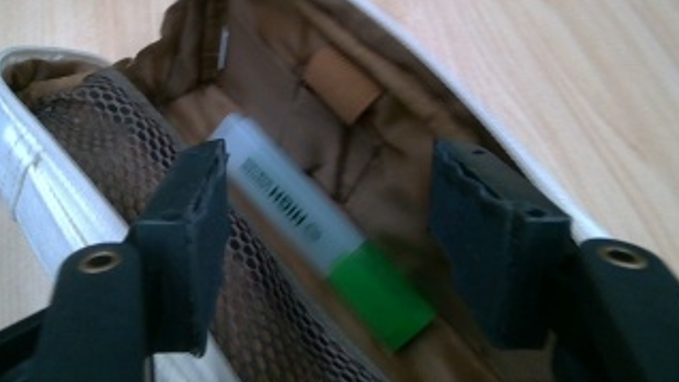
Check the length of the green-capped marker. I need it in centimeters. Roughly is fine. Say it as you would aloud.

Twelve centimetres

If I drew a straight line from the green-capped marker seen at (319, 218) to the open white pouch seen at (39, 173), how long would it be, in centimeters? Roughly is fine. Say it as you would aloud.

Eleven centimetres

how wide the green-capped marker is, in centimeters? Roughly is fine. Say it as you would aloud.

Two centimetres

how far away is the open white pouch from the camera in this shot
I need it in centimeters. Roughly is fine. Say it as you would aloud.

Thirteen centimetres

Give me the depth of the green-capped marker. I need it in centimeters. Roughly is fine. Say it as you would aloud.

Nineteen centimetres

